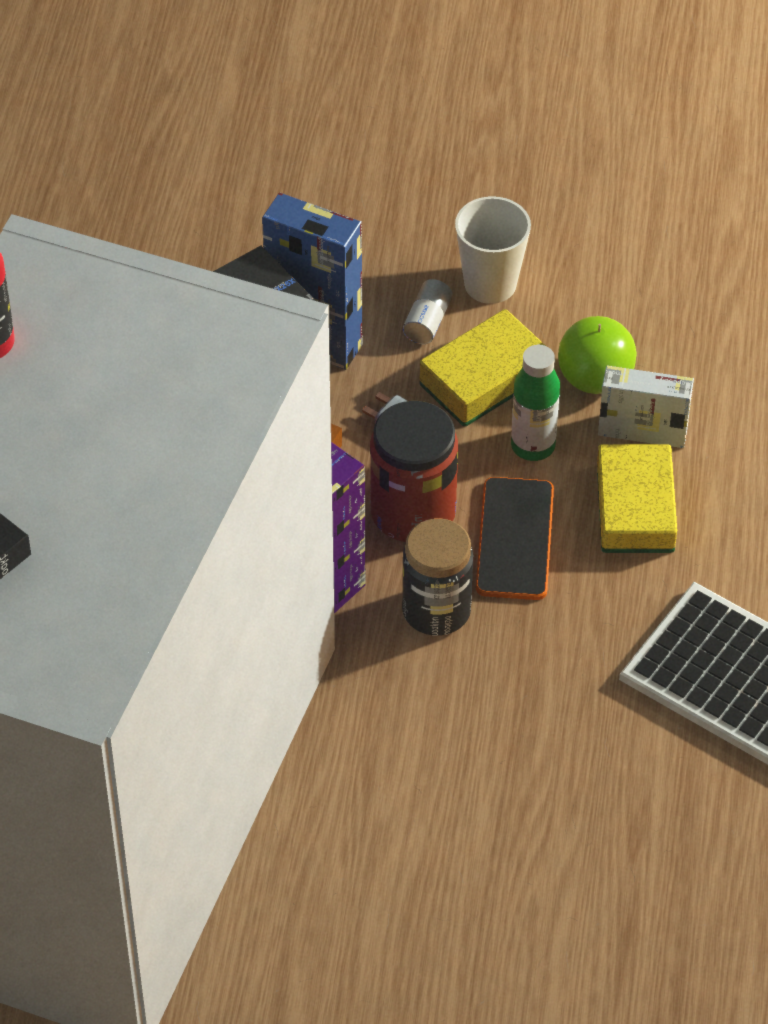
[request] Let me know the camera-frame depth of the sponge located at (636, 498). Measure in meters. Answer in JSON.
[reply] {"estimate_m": 2.94}
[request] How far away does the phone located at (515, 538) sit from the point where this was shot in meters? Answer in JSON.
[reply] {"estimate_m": 2.95}
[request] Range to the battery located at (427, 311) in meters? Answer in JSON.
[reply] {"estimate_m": 3.09}
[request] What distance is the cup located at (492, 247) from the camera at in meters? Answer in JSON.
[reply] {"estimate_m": 3.15}
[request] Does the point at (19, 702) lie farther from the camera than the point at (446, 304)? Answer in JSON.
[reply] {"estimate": false}
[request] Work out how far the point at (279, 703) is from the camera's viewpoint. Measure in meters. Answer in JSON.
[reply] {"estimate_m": 2.73}
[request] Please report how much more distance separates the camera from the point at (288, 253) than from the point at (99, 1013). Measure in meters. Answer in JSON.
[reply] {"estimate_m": 0.39}
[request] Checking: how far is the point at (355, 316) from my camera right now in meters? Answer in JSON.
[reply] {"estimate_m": 3.05}
